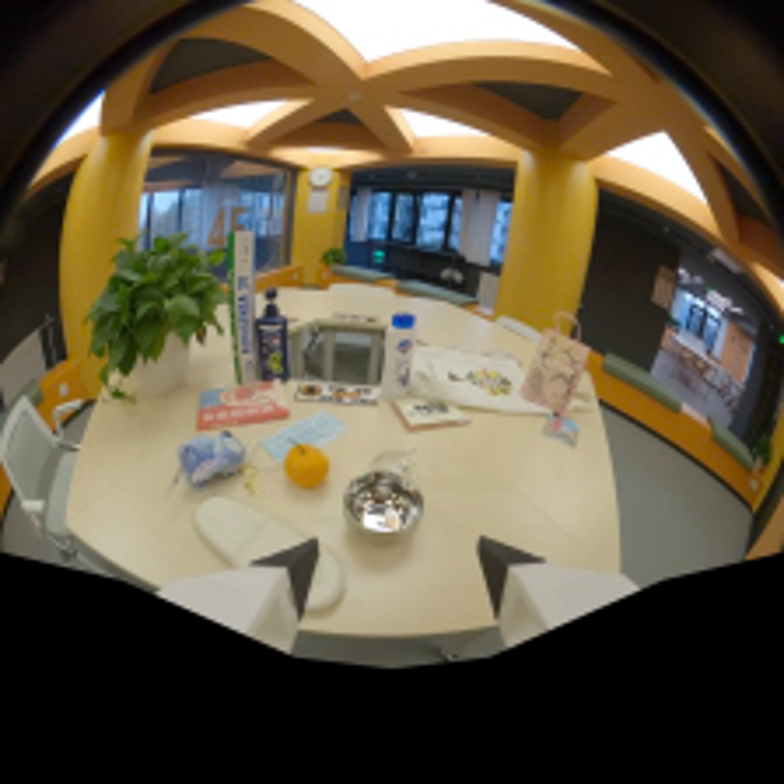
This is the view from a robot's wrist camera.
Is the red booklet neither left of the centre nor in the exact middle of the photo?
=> No.
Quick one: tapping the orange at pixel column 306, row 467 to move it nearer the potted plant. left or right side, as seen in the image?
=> Right.
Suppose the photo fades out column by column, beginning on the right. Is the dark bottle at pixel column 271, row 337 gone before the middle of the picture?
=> No.
